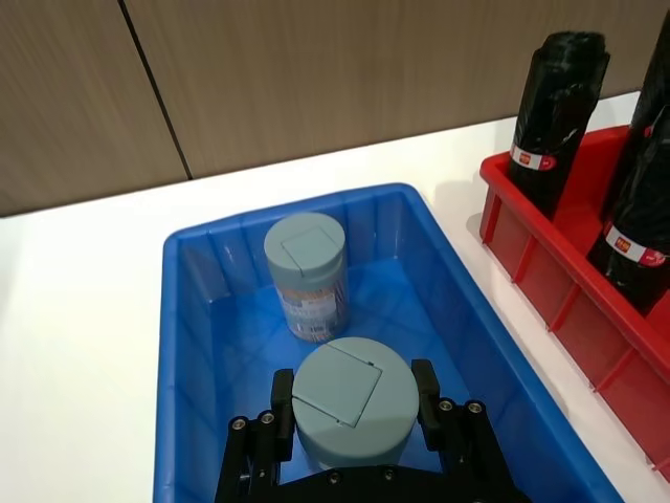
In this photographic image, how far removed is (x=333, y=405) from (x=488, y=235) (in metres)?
0.22

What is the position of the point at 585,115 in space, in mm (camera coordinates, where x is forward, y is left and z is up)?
(238, -145, 75)

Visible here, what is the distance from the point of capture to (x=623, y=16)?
1.431 ft

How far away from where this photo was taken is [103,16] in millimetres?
316

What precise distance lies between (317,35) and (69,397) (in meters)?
0.34

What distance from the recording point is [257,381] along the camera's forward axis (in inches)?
9.95

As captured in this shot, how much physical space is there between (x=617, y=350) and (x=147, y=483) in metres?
0.27

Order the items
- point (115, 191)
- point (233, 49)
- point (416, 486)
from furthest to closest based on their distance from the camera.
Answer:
point (115, 191)
point (233, 49)
point (416, 486)

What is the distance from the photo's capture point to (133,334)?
29.4cm

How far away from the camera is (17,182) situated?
0.39 meters

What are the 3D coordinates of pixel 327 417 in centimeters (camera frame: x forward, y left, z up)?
(15.0, 0.3, -6.3)

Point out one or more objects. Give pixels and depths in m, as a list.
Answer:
- cotton swab tub (347, 418): 0.149 m
- blue box (188, 345): 0.217 m

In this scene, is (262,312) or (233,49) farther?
(233,49)

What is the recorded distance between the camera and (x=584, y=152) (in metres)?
0.32

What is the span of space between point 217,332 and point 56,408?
107 millimetres

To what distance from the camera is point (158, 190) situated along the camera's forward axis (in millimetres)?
415

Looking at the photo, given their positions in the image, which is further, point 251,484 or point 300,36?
point 300,36

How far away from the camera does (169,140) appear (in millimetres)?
399
